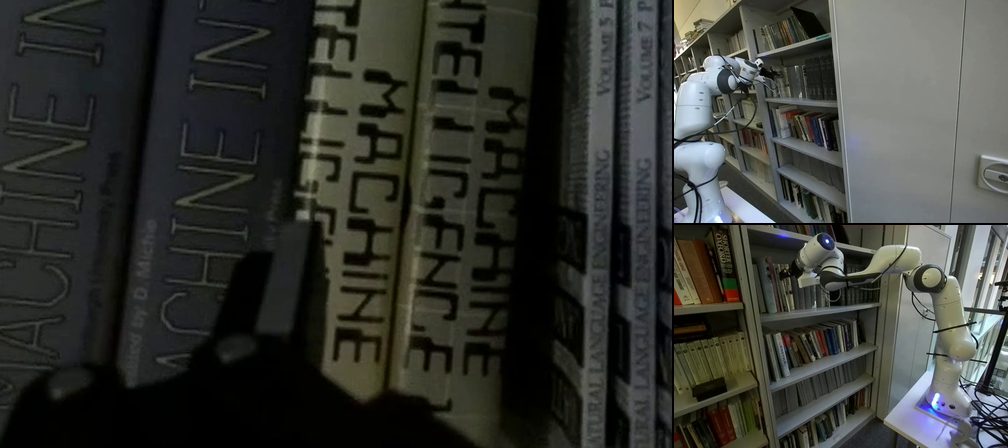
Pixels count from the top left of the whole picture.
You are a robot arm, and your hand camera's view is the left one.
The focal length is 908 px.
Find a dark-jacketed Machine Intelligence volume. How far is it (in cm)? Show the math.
Position in the image: (245, 0)
Edges: (163, 14), (309, 33)
Size in the image = √((309 − 163)² + (33 − 14)²) = 147 px
Physical size ≈ 3.6 cm
Distance = focal length × physical size / size in the image = 908 × 3.6 / 147 = 22.2 cm
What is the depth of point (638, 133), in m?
0.20
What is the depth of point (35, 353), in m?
0.22
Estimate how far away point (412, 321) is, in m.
0.23
